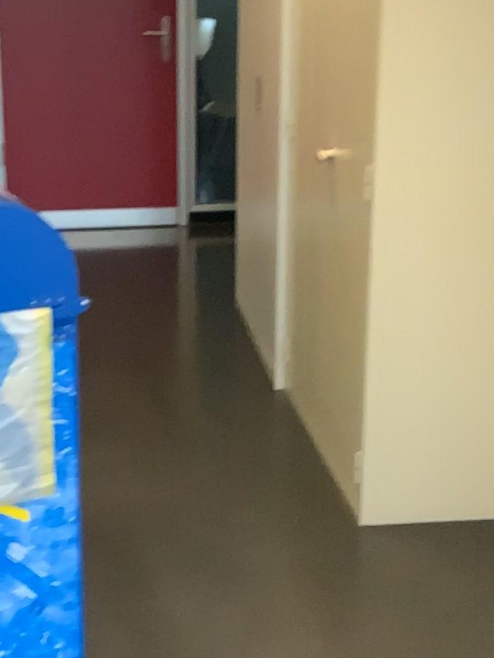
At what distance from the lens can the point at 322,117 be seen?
360 centimetres

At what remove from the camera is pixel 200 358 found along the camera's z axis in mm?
4693

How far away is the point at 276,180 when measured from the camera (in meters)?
4.24

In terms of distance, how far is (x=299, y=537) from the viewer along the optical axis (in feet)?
11.1

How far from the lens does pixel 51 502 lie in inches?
104

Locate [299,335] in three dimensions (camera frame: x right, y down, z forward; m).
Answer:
(0.16, 0.02, 3.90)

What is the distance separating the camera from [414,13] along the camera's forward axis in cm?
304

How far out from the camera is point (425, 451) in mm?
3425

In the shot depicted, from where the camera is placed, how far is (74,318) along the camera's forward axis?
3.51 m

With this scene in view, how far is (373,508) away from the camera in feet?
11.3

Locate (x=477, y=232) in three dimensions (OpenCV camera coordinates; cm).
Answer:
(60, -25, 325)
